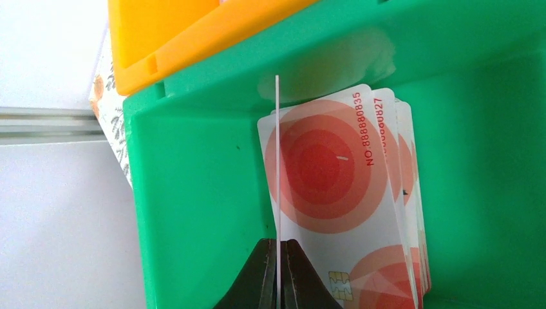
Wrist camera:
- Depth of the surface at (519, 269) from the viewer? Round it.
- 10 cm
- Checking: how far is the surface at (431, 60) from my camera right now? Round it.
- 9 cm
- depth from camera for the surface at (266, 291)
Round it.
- 6 cm
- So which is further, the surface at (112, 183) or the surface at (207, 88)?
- The surface at (112, 183)
